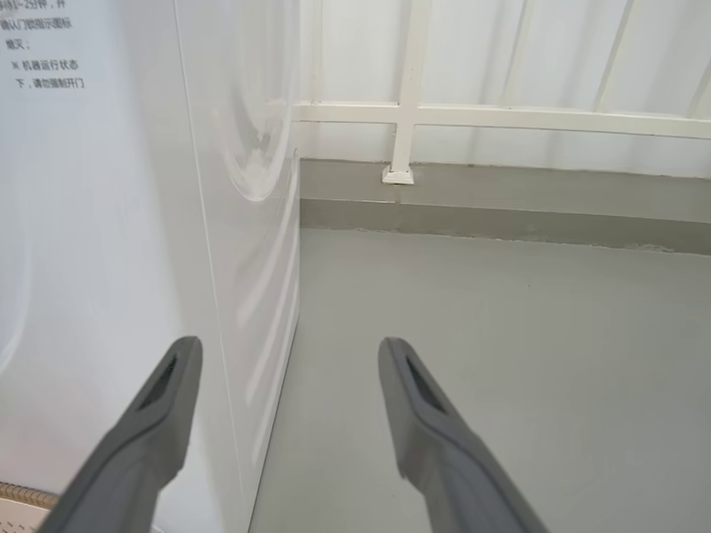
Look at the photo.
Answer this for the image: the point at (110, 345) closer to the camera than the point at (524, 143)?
Yes.
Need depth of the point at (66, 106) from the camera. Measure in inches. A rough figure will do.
6 in.
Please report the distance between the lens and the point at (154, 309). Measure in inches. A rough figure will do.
8 in.
